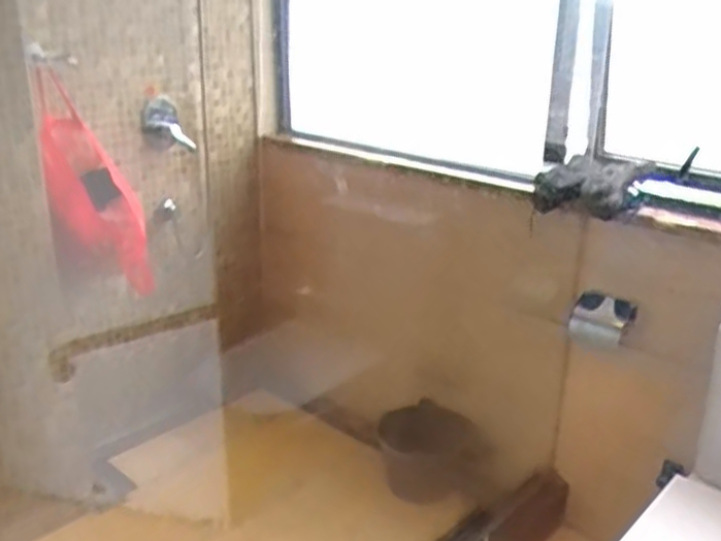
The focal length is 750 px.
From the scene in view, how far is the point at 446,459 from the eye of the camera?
1619mm

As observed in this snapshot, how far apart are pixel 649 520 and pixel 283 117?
1.117 meters

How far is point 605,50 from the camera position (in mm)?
1357

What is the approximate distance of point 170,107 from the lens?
150.5 cm

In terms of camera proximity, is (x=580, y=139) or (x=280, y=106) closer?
(x=580, y=139)

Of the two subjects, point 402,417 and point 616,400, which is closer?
point 616,400

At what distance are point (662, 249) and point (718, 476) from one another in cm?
39.0

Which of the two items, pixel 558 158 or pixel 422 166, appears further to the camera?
pixel 422 166

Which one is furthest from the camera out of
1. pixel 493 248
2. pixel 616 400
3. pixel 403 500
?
pixel 493 248

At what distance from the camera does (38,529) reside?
153.4 centimetres

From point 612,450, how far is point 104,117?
3.867 ft

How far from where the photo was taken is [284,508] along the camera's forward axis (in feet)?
5.134

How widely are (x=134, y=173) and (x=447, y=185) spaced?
67.8 cm

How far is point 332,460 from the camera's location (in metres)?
1.606

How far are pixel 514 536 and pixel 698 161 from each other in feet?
2.574

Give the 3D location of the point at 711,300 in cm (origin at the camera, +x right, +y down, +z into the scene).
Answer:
(59.6, 5.2, 127.0)

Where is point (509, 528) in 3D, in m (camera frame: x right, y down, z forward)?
(0.288, 0.499, 1.449)

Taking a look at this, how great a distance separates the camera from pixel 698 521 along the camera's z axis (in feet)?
3.767

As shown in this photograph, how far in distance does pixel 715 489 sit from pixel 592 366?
308 mm

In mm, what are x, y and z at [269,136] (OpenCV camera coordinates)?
(-206, -303, 1695)

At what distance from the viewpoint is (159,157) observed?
157.0 centimetres

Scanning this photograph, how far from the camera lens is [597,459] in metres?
1.475

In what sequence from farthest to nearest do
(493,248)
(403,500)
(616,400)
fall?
(493,248) > (403,500) > (616,400)
